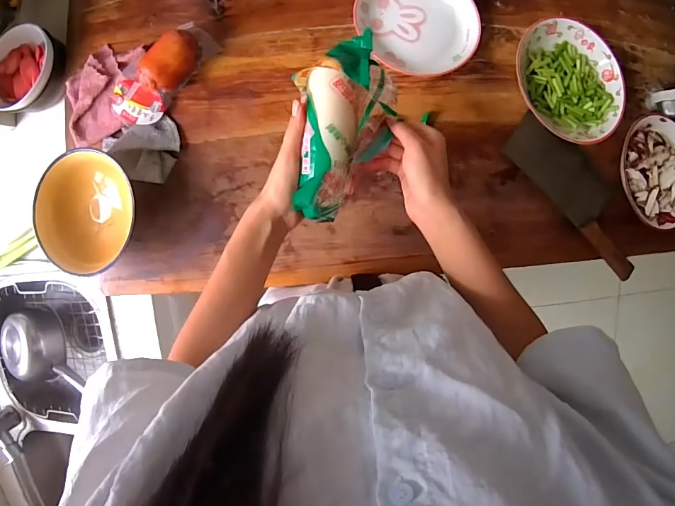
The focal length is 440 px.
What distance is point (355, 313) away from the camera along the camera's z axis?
1.084 ft

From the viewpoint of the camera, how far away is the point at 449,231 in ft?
1.264

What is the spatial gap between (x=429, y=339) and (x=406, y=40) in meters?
0.443

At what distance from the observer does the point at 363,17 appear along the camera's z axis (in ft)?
1.756

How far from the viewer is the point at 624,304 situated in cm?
143.0

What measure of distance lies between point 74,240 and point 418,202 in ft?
1.533

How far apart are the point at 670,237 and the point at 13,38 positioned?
1.165 m

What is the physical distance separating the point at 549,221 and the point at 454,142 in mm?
176

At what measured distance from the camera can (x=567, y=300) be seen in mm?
1518

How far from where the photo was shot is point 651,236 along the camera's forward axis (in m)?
0.593

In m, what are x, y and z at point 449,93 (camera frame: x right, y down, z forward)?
(0.161, -0.224, 0.571)

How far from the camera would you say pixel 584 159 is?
0.575 m

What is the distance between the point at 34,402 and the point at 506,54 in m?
1.069

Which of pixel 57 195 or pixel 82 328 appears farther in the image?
pixel 82 328

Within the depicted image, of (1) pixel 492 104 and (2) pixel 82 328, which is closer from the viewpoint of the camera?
(1) pixel 492 104

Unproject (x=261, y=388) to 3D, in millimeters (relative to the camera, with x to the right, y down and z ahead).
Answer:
(-43, 78, 240)

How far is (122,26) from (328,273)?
49.6cm

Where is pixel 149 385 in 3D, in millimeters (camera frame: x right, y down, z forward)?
(-139, 100, 293)

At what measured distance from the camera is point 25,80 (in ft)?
1.726

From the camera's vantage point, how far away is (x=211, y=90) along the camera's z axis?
0.568 meters
